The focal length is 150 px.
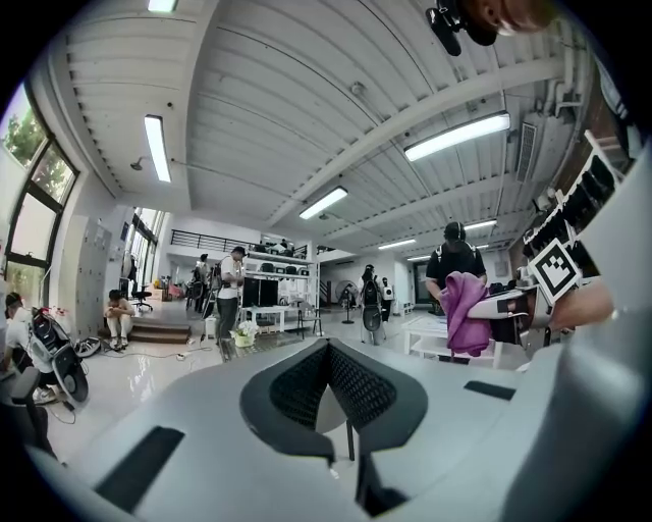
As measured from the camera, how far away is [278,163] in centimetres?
211.8

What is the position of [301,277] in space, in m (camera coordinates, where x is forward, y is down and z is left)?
(4.114, 0.432, 0.693)

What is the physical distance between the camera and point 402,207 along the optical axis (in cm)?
324.2

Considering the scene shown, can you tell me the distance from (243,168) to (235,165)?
0.468 feet

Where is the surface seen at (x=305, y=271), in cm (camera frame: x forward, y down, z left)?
(436.7, 28.2, 61.7)

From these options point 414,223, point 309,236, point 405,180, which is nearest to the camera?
point 405,180

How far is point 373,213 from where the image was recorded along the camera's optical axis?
3.71 metres

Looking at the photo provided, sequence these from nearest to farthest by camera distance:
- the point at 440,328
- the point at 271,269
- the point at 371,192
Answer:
the point at 440,328, the point at 371,192, the point at 271,269

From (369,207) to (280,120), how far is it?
257.2 centimetres

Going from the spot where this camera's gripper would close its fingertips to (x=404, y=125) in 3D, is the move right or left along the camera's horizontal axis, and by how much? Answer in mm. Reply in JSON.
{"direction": "right", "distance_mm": 841}

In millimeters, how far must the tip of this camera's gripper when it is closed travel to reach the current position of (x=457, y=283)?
246

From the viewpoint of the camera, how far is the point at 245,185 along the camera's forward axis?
2.54 m

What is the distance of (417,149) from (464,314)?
77.02 inches

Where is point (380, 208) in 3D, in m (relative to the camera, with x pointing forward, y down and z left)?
(3.452, -1.271, -1.277)

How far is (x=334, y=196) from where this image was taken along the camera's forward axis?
239.6 cm

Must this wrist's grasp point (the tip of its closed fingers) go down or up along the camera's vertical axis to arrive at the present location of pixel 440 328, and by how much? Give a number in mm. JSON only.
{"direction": "down", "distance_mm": 490}

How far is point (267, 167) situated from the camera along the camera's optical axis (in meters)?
2.18

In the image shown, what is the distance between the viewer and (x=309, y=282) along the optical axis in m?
4.66

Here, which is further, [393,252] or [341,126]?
[393,252]

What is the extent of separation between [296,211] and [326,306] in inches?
168.88

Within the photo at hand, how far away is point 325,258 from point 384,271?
242.9 centimetres

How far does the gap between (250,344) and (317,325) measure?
357.1cm

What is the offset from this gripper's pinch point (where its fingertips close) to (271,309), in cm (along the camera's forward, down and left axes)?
(248.7, 79.4, 99.0)

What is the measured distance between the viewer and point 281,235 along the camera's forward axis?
4.47 meters

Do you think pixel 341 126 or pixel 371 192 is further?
pixel 371 192

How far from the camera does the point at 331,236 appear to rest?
507.4 cm

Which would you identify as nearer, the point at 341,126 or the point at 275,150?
the point at 341,126
